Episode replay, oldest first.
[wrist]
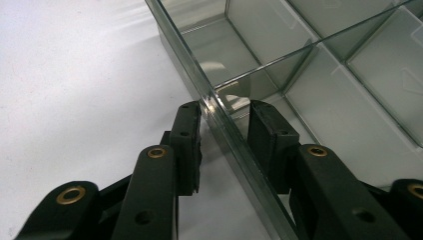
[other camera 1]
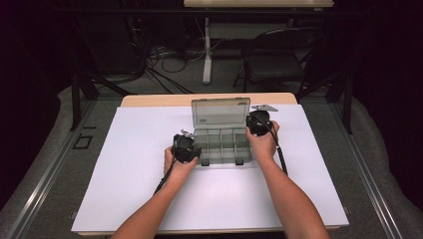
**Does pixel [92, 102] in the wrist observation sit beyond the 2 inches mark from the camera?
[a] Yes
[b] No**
[a] Yes

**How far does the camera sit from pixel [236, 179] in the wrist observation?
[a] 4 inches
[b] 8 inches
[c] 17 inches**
[a] 4 inches

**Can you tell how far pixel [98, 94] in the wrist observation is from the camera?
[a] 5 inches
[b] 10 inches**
[a] 5 inches

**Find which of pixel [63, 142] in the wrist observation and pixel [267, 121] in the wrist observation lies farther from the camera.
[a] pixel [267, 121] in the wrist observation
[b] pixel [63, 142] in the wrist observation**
[b] pixel [63, 142] in the wrist observation

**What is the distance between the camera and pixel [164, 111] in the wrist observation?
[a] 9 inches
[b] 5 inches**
[b] 5 inches

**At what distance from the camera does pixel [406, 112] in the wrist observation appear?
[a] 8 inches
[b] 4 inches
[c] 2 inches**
[b] 4 inches

